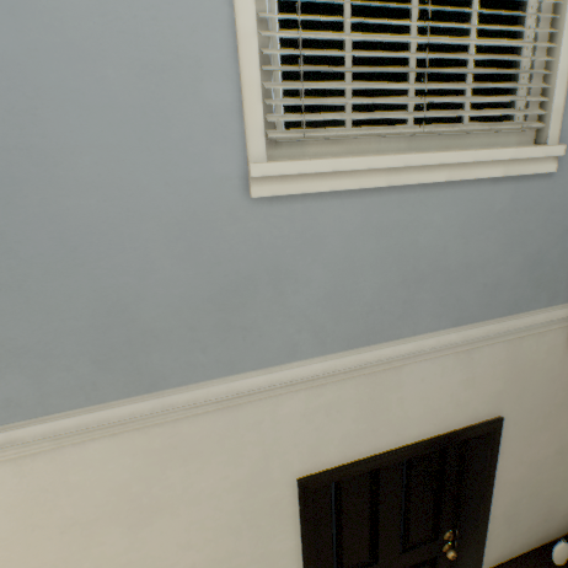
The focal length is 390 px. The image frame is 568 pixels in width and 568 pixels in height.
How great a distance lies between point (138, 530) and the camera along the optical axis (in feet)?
5.55

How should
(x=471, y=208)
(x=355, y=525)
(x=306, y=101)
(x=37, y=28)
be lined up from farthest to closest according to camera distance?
(x=355, y=525) → (x=471, y=208) → (x=306, y=101) → (x=37, y=28)

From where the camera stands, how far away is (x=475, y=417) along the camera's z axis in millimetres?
1978

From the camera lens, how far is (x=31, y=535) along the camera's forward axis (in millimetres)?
1579

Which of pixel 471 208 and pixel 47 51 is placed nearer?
pixel 47 51

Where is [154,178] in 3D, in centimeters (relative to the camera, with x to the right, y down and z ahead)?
(-39, -33, 123)

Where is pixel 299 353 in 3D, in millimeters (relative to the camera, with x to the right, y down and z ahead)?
(69, 270, 1586)

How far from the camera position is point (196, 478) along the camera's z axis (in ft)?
5.49

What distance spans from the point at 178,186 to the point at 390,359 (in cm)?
111

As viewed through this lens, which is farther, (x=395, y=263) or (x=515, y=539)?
(x=515, y=539)

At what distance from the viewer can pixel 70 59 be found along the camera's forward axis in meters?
1.08

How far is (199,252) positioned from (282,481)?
1.10 meters

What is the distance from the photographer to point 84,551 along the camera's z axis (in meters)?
1.66

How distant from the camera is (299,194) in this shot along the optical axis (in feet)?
4.45

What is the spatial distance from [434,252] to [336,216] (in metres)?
0.47

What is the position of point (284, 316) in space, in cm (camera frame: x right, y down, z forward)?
(1, 12, 151)

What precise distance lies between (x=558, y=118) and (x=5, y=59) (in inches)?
74.4

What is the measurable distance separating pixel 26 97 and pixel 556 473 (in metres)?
3.15

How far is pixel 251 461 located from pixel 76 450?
0.65m

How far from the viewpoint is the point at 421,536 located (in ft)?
8.04

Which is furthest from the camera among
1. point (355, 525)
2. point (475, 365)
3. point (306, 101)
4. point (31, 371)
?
point (355, 525)

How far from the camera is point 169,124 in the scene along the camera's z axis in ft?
3.90

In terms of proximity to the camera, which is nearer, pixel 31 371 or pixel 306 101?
pixel 306 101
